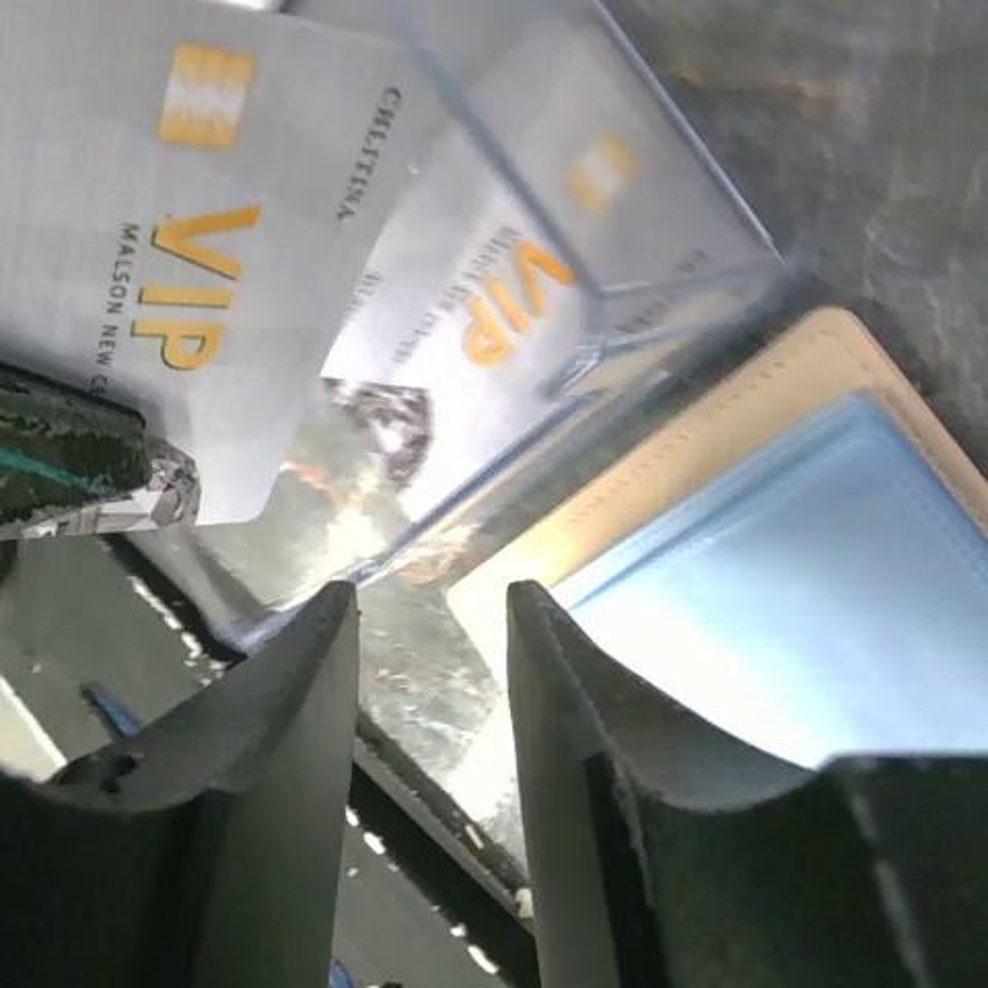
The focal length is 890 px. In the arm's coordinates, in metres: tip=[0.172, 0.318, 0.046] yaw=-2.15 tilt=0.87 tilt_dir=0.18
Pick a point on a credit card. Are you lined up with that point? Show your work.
Credit card: pixel (169, 138)
Where the gripper would land if lowered straight down: (552, 541)
Gap right in the image ≈ -0.005 m
Gap up in the image ≈ 0.070 m
Image right, in the arm's axes = (cos(yaw), sin(yaw)) = (cos(-2.15), sin(-2.15)) = (-0.547, -0.837)
Image up, in the arm's axes = (-sin(yaw), cos(yaw)) = (0.837, -0.547)
Move = gap right * image right + gap up * image up = -0.005 * (-0.547, -0.837) + 0.070 * (0.837, -0.547) = (0.061, -0.034) m
Goal = tip + move = (0.172, 0.318) + (0.061, -0.034) = (0.233, 0.284) m
Distance to move = sqrt(0.061^2 + (-0.034)^2) = 0.070 m
Lined up (within 0.02 m)? 0.070 >= 0.02, so no
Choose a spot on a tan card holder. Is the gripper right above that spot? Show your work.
Tan card holder: pixel (824, 361)
Where the gripper would land if lowered straight down: (552, 541)
Gap right in the image ≈ 0.048 m
Gap up in the image ≈ 0.040 m
Image right, in the arm's axes = (cos(yaw), sin(yaw)) = (cos(-2.15), sin(-2.15)) = (-0.547, -0.837)
Image up, in the arm's axes = (-sin(yaw), cos(yaw)) = (0.837, -0.547)
Move = gap right * image right + gap up * image up = 0.048 * (-0.547, -0.837) + 0.040 * (0.837, -0.547) = (0.007, -0.062) m
Goal = tip + move = (0.172, 0.318) + (0.007, -0.062) = (0.179, 0.256) m
Distance to move = sqrt(0.007^2 + (-0.062)^2) = 0.062 m
Lined up (within 0.02 m)? 0.062 >= 0.02, so no
